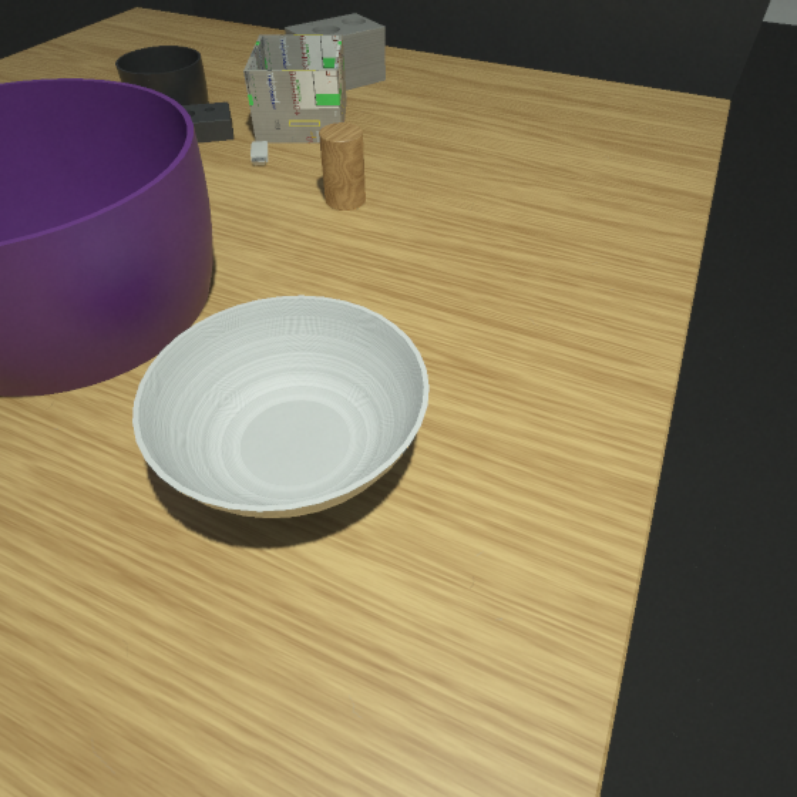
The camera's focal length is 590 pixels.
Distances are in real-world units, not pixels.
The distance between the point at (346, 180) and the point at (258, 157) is 14.1cm.
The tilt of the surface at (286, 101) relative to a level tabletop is 90°.
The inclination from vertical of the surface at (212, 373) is 36°.
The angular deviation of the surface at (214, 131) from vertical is 0°.
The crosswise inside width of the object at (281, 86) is 8.8cm.
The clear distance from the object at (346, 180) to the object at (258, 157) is 9.2cm.
